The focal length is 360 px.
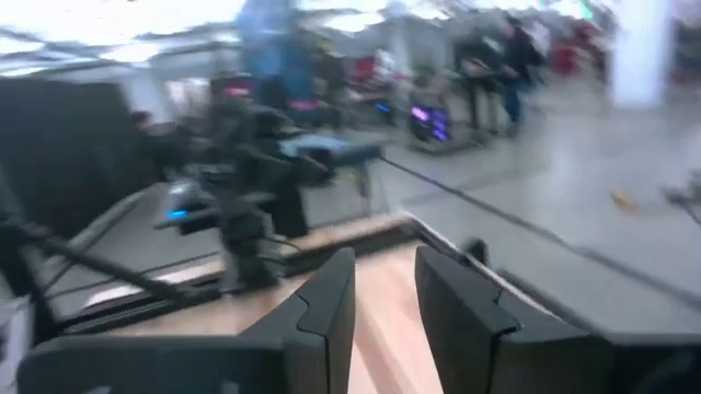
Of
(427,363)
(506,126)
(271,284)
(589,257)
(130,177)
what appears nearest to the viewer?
(427,363)

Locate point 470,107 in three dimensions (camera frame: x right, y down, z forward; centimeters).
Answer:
(156.0, -121.0, 472.0)

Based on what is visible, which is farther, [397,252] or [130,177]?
[130,177]

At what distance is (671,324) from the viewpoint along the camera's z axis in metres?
1.52

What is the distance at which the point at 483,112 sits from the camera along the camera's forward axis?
4.75 meters

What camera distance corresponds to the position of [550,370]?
4.5cm

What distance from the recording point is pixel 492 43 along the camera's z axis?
14.028ft

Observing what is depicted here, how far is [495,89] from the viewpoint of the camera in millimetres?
4461

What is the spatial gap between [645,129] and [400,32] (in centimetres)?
332.1

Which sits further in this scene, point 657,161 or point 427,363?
point 657,161

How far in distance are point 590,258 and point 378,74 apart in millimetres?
3737

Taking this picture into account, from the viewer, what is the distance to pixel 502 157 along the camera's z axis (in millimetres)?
4310

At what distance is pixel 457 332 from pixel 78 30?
17.142ft

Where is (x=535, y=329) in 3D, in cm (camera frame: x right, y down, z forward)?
(3.0, 2.2, 5.9)

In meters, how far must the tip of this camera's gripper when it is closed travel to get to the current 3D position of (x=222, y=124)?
0.45

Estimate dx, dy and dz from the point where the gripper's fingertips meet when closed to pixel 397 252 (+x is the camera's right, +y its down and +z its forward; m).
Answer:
(0.082, 0.094, 0.640)

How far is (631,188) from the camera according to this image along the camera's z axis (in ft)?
9.33

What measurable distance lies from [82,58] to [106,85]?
381 millimetres

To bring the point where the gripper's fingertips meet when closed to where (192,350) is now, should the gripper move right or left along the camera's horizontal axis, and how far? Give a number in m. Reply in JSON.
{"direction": "left", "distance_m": 0.027}

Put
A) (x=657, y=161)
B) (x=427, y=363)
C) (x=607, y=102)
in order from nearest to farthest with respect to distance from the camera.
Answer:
1. (x=427, y=363)
2. (x=657, y=161)
3. (x=607, y=102)

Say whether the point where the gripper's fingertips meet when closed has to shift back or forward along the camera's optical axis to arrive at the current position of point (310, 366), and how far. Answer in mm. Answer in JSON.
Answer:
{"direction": "back", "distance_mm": 61}

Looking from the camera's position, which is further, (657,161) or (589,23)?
(589,23)

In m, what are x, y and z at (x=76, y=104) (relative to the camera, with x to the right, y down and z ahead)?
(-2.821, -0.961, 3.587)

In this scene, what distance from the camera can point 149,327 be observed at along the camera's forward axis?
2.084 feet

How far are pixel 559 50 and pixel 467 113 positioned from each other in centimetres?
187.0

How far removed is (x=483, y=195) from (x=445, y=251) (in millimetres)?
2747

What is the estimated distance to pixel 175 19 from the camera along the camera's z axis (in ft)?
13.39
